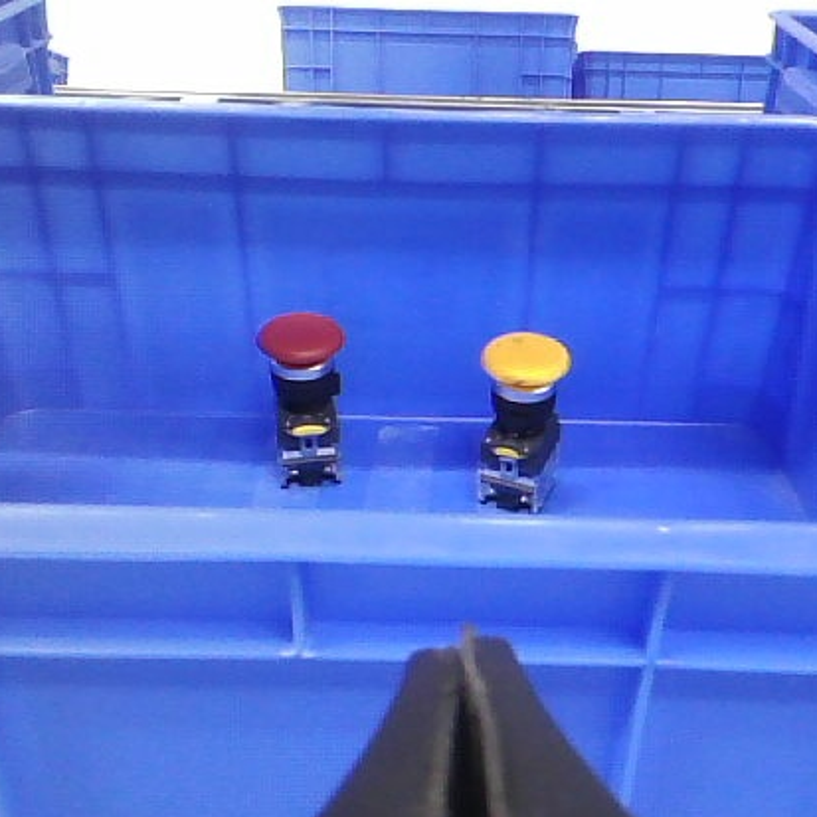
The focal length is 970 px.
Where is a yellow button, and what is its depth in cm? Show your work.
Position in the image: (525, 361)
Endpoints: (481, 363), (570, 363)
Size in pixels = 570 - 481 = 89 px
Real size: about 3.8 cm
Depth = focal length * real size / size in pixels = 970 * 3.8 / 89 = 41.4 cm
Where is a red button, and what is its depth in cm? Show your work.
Position in the image: (301, 339)
Endpoints: (258, 341), (345, 341)
Size in pixels = 345 - 258 = 87 px
Real size: about 3.9 cm
Depth = focal length * real size / size in pixels = 970 * 3.9 / 87 = 43.5 cm
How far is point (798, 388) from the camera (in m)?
0.473
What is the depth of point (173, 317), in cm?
48.9
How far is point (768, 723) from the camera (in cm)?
20.6
